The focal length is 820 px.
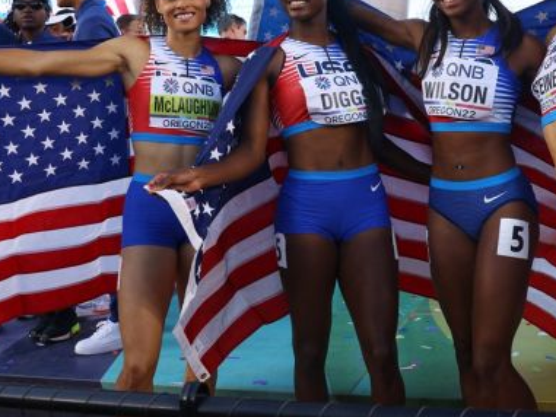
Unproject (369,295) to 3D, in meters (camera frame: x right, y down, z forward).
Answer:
(0.35, 0.33, 3.15)

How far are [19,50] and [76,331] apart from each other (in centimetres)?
228

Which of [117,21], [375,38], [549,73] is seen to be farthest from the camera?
[117,21]

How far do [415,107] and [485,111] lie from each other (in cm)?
65

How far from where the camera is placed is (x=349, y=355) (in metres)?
4.39

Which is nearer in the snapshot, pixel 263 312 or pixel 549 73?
pixel 549 73

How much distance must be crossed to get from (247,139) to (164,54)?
0.56 metres

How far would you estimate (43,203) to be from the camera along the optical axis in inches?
155

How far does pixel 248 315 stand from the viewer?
3.81m

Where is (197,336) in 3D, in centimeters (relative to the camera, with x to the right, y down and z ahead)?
(-33, 54, 355)

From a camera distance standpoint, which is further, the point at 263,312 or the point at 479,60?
the point at 263,312

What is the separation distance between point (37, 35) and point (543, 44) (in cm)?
338

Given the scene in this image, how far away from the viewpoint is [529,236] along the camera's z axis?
303cm

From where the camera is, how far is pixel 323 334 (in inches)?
127

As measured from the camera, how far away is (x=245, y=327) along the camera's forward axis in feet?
12.5

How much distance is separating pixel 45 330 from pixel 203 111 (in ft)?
7.80

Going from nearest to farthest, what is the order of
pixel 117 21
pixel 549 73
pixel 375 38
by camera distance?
1. pixel 549 73
2. pixel 375 38
3. pixel 117 21

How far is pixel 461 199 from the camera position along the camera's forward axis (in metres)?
3.08

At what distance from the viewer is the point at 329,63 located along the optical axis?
3.31 metres

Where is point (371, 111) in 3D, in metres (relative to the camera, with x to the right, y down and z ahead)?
(0.37, -0.39, 3.27)

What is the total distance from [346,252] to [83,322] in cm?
296

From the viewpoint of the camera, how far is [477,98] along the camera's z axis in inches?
120

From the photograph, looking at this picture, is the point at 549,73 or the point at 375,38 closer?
the point at 549,73
